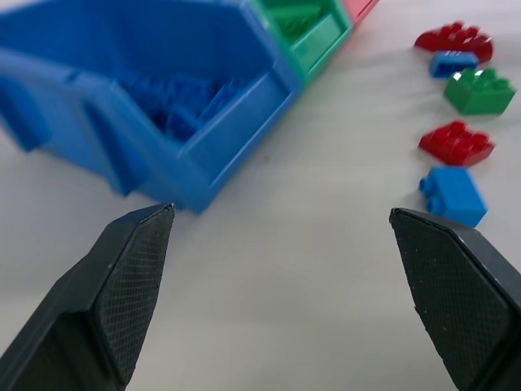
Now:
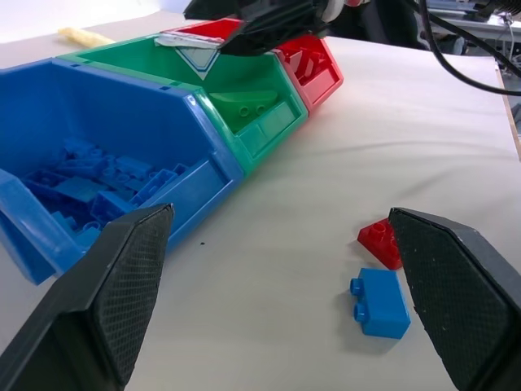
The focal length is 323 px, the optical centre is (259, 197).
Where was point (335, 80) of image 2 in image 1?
out of view
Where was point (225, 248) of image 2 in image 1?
[290, 161]
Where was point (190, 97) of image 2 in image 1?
[245, 7]
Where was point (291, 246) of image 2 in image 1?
[354, 156]
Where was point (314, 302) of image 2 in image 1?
[385, 203]
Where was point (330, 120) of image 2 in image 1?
[373, 37]
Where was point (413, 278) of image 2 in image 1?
on the gripper
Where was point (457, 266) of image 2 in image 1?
on the gripper
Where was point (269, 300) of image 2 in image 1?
[342, 204]
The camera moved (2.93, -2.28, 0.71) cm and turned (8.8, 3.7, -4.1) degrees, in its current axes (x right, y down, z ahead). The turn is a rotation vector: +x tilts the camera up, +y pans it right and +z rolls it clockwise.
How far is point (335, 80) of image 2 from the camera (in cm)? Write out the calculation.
Same point in image 1: out of view, so can't triangulate
Depth by eye ~ 38.3 cm
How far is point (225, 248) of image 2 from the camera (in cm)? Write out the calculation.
Same point in image 1: (290, 161)
Lens distortion: small
With the camera's turn undone = (290, 161) rotated by (-8.8, -3.7, 4.1) degrees = (270, 212)
Disparity in x = 270 - 225 = 45 px
Pixels from centre = 270 - 259 = 11 px
Depth = (focal length * move right - pixels from centre * move ahead) / disparity = (323 * 2.93 - 11 * 0.71) / 45 = (946.39 - 7.81) / 45 = 938.58 / 45 = 20.9 cm
